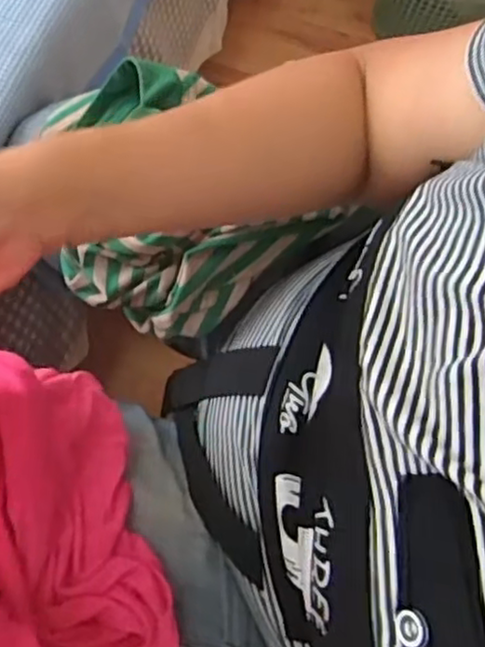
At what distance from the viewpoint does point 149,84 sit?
502 millimetres

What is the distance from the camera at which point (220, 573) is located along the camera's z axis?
1.491 ft

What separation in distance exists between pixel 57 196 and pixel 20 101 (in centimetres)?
29.4

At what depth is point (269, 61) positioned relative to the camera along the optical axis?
1.195m

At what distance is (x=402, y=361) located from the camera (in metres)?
0.298

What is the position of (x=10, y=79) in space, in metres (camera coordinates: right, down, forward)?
(-0.205, -0.216, 0.543)

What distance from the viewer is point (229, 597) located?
0.453 metres

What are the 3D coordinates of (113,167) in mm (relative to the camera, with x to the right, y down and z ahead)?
(-66, -80, 324)

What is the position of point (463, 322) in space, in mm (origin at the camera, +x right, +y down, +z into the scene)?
(87, -4, 287)

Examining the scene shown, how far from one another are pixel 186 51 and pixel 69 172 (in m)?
0.622

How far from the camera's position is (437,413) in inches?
11.19

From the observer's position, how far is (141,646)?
0.409 metres

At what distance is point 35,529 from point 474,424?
24.2 centimetres

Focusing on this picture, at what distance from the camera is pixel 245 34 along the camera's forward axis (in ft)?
3.864

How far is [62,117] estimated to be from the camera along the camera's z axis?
20.20 inches
